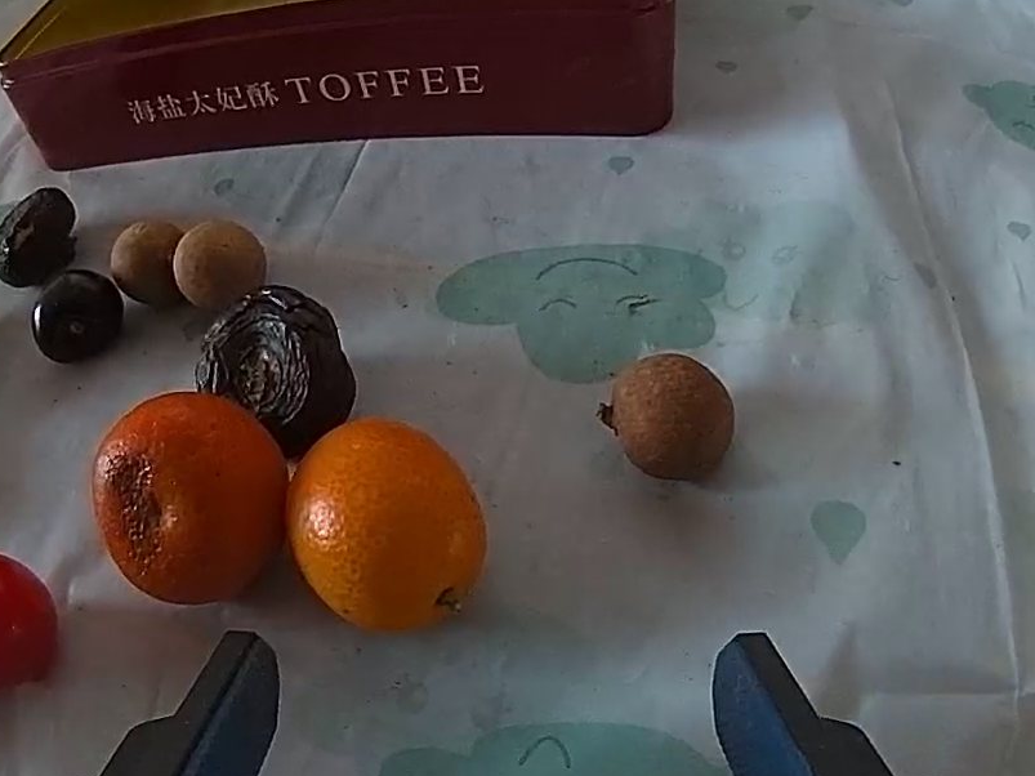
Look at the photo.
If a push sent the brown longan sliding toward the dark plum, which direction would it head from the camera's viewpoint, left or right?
left
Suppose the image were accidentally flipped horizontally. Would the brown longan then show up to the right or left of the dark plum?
left
